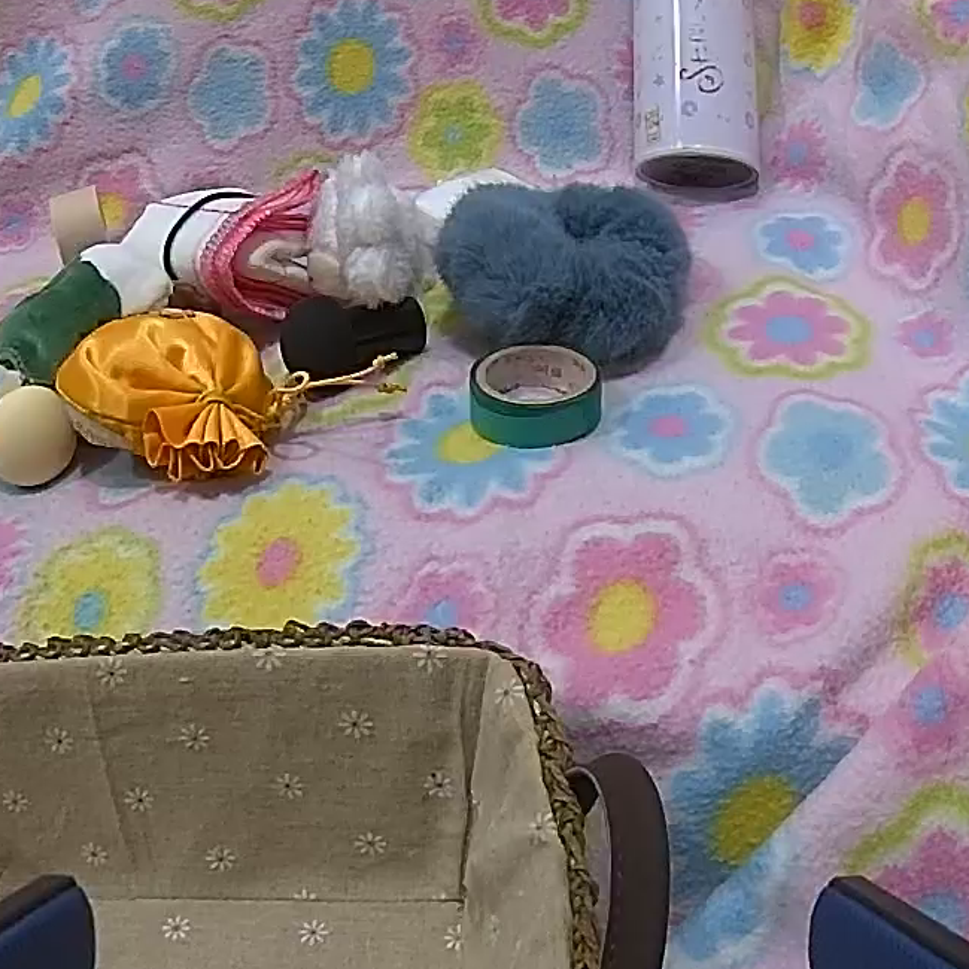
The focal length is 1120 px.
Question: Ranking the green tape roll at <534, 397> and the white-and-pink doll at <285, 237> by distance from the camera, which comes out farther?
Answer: the white-and-pink doll

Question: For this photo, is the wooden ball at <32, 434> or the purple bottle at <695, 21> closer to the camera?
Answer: the wooden ball

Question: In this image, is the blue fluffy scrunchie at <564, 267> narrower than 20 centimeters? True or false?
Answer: true

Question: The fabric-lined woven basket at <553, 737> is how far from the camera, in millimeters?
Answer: 285 millimeters

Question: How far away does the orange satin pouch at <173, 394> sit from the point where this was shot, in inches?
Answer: 14.7 inches

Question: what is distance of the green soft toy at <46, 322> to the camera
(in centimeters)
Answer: 40.8 centimeters

